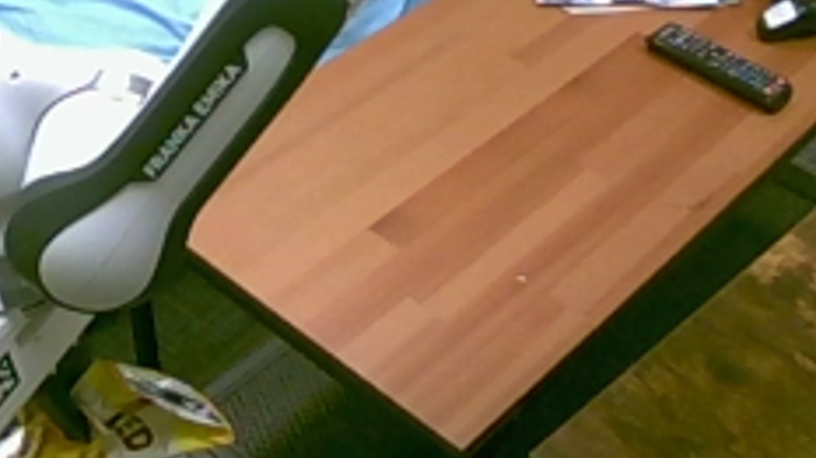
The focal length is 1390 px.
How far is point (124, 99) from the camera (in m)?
0.835
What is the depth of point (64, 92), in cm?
84.4
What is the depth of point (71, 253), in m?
0.768
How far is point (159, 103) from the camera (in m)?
0.751
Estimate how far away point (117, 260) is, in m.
0.772
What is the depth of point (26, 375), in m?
0.929
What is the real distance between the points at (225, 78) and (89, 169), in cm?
9.7
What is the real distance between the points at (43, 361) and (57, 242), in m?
0.214
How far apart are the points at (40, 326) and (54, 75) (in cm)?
20.0
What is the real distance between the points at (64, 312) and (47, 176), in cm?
20.9
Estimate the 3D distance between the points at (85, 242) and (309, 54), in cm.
16.4
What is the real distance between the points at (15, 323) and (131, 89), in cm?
19.1
